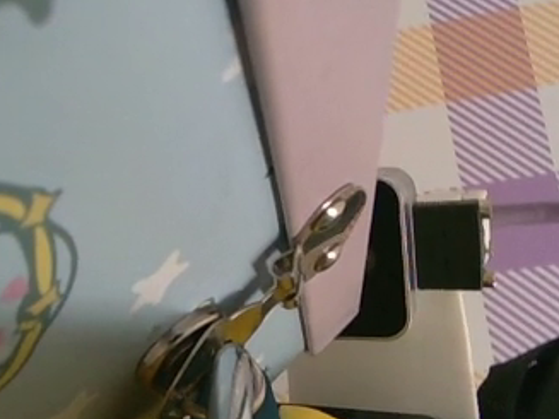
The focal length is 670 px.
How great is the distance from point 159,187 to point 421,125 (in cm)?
65.1

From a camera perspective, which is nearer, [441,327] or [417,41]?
[441,327]

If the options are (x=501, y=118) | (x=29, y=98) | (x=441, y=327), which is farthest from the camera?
(x=501, y=118)

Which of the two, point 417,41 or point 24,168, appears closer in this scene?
point 24,168

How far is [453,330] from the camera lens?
17.6 cm

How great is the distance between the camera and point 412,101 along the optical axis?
2.293 ft

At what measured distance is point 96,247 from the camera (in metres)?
0.063

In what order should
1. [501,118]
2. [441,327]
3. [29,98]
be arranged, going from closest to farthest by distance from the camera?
[29,98] < [441,327] < [501,118]

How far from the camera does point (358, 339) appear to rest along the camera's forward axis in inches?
7.01

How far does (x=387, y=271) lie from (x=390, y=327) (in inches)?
0.57

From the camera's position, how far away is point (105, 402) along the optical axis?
7.9 cm

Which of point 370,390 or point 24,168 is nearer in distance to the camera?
point 24,168

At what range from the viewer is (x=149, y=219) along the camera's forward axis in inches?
2.68

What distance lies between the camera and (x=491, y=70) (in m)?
0.694

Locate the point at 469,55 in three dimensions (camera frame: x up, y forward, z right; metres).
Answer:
(0.157, 0.700, 0.193)

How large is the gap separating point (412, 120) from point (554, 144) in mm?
137

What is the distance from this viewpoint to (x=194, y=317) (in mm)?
86

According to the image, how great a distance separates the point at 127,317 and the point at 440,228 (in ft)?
0.377

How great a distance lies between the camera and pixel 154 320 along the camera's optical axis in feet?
0.258

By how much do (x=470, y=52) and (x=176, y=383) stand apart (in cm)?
67.8

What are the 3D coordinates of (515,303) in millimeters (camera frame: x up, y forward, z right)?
(-89, 649, 221)

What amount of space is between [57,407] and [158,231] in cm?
2.2

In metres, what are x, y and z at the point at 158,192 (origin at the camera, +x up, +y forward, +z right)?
(0.002, 0.067, -0.012)
